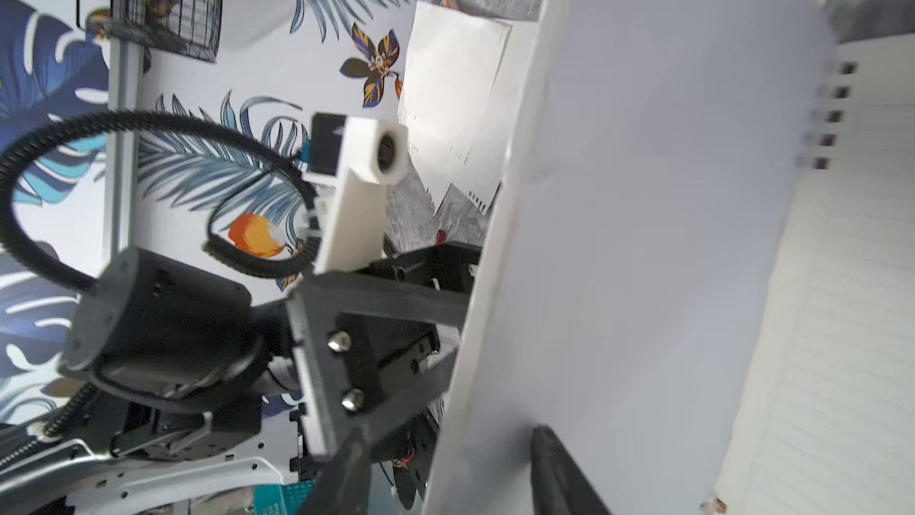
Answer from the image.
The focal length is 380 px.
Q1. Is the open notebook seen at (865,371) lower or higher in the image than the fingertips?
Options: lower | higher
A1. higher

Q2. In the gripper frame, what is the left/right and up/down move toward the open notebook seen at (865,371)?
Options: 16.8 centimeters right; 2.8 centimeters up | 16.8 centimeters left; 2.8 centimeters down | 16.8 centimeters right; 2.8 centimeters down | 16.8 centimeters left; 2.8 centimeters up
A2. 16.8 centimeters right; 2.8 centimeters down

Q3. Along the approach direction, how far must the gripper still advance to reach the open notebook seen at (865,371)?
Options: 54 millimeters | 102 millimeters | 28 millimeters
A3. 54 millimeters

